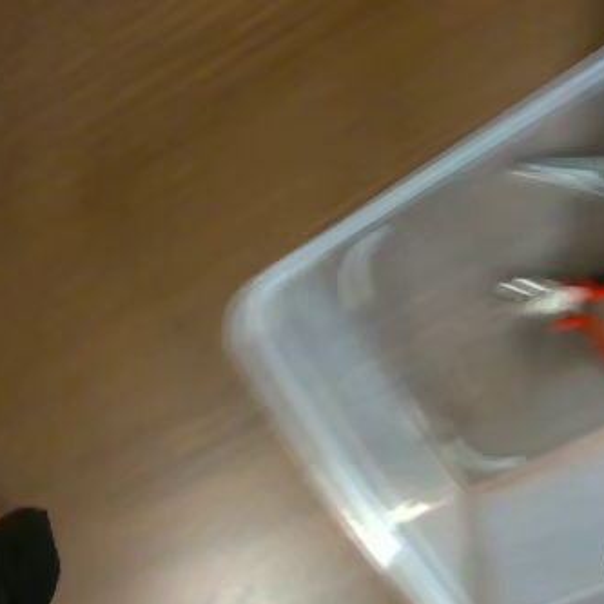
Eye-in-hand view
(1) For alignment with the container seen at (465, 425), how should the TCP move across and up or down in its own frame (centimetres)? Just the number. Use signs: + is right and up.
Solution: (6.6, -10.9)
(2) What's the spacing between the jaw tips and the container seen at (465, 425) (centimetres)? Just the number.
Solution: 22.4
